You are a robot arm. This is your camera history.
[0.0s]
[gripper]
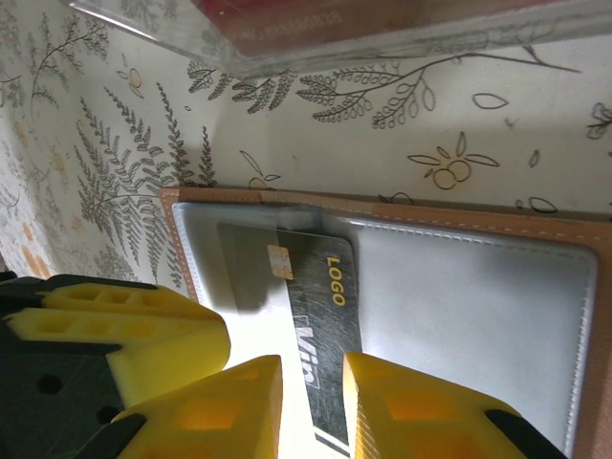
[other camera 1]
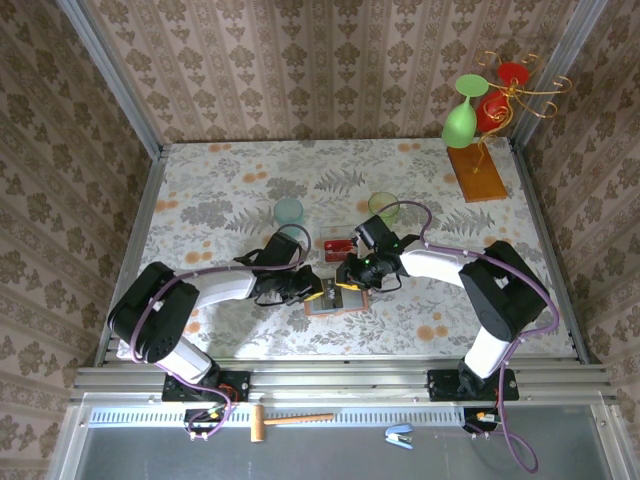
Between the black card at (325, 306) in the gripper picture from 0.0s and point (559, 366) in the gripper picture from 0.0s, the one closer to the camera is point (559, 366) in the gripper picture from 0.0s.
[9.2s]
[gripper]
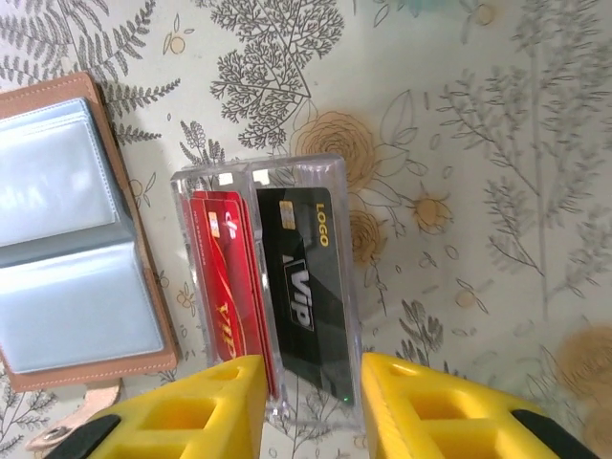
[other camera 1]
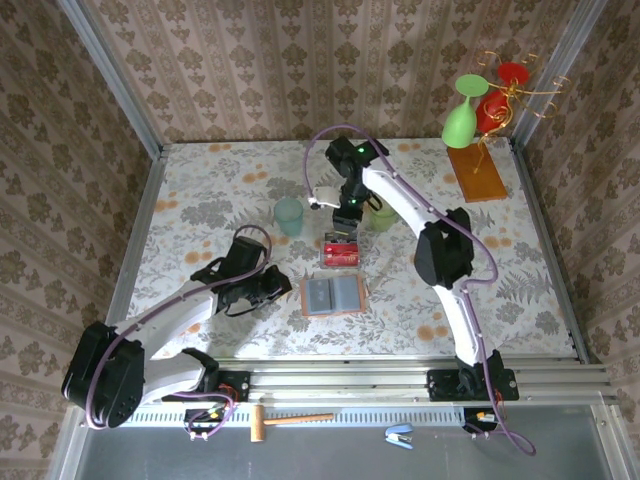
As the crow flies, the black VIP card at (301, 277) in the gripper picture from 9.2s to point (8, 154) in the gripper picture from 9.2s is 16.2 cm.
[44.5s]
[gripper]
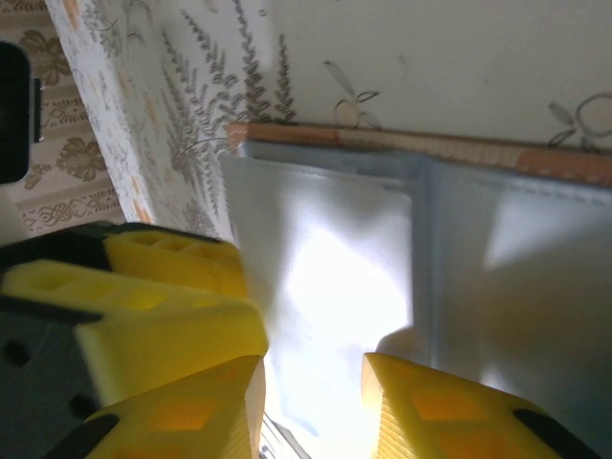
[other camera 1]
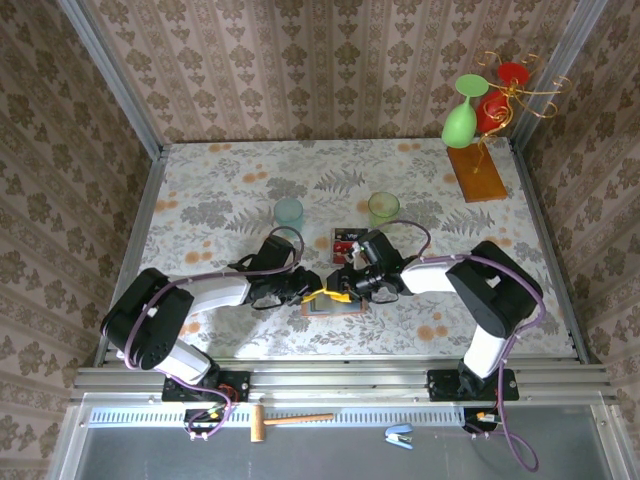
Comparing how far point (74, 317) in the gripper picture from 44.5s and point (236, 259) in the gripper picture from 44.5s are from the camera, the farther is point (236, 259) in the gripper picture from 44.5s.
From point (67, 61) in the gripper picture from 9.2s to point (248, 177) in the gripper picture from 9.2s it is 12.6 cm.
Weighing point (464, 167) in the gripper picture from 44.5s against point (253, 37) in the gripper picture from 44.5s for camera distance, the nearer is point (464, 167) in the gripper picture from 44.5s.
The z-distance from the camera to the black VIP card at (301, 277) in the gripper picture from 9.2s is 14.8 cm.
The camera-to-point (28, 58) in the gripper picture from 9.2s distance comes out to 18.4 cm.
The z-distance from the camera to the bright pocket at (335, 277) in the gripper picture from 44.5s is 9.6 cm.
